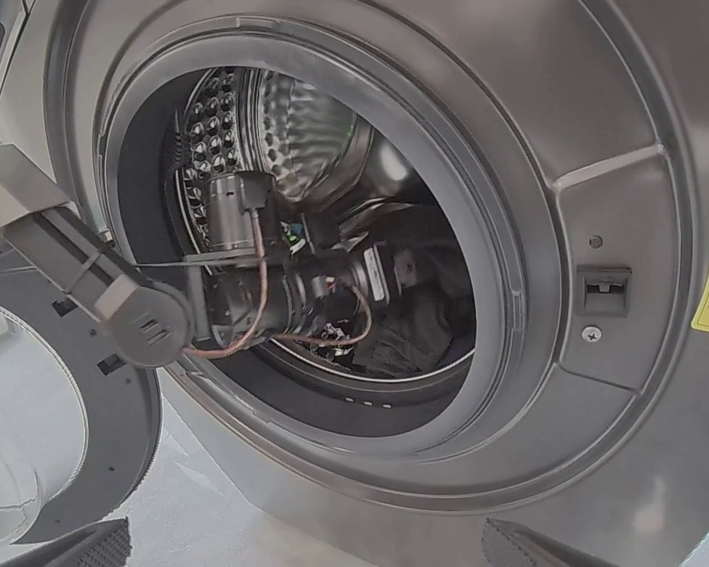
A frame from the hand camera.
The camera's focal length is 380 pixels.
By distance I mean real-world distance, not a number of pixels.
* **d(the spot at pixel (x=604, y=129), the spot at pixel (x=146, y=76)):** 21.7 cm
* **depth reading for the spot at pixel (x=604, y=129):** 11.2 cm
* **the spot at pixel (x=464, y=163) camera range:** 14.4 cm
* **the spot at pixel (x=631, y=363) z distance from camera:** 14.6 cm
* **the spot at pixel (x=261, y=459) distance from lens:** 42.4 cm
* **distance from the spot at pixel (x=399, y=385) to the spot at pixel (x=464, y=163):** 22.9 cm
* **estimated depth of the spot at pixel (x=399, y=385):** 32.9 cm
* **the spot at pixel (x=146, y=76) camera range:** 18.0 cm
